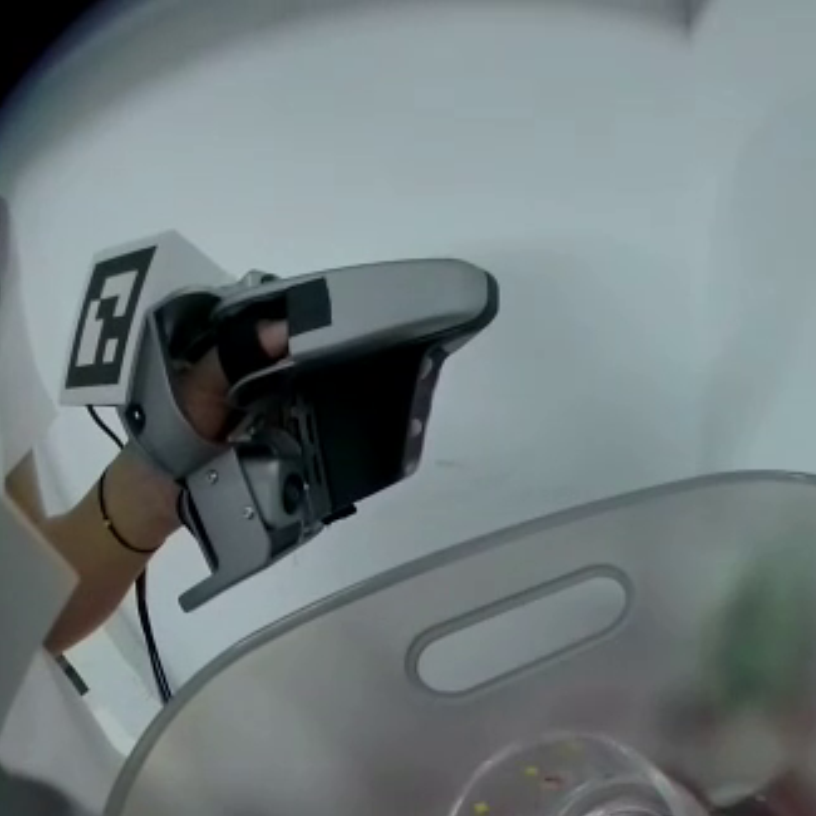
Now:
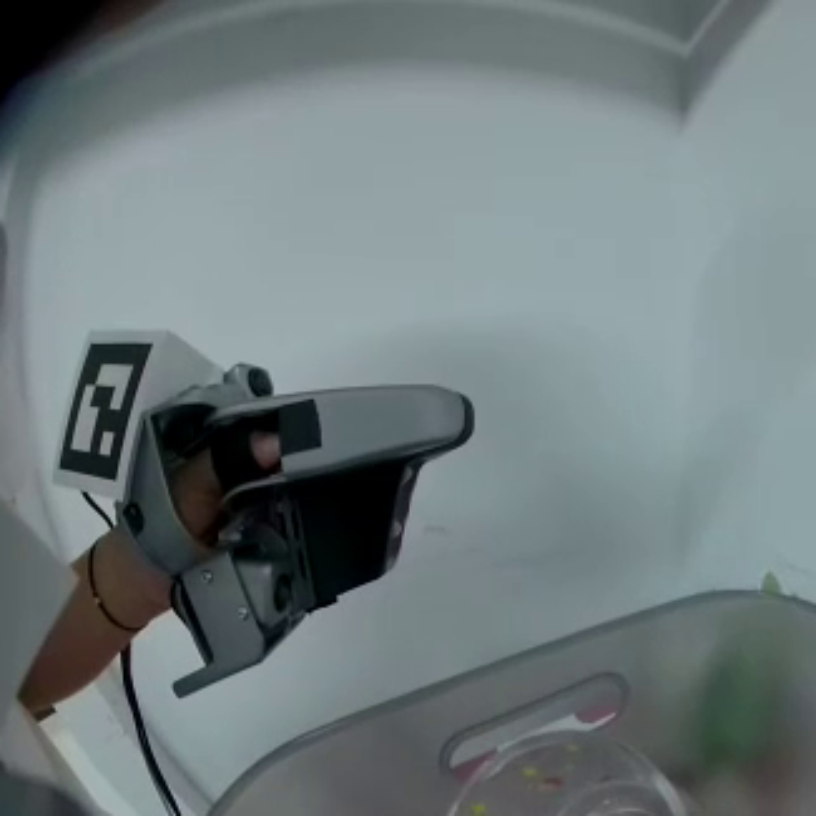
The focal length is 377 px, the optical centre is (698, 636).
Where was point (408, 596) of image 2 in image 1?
[422, 529]
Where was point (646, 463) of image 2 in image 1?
[669, 381]
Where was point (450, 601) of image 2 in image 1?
[468, 534]
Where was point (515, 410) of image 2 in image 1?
[525, 330]
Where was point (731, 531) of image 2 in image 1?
[763, 450]
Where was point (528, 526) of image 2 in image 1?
[545, 452]
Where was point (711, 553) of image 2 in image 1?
hidden
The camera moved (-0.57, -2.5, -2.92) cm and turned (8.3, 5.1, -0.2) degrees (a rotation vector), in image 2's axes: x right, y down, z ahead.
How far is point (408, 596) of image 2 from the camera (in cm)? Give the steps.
Match in image 1: (422, 529)
Lens distortion: too large to triangulate
Depth by eye ≈ 43.7 cm
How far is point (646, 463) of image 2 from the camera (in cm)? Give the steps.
Match in image 1: (669, 381)
Lens distortion: too large to triangulate
Depth by eye ≈ 57.1 cm
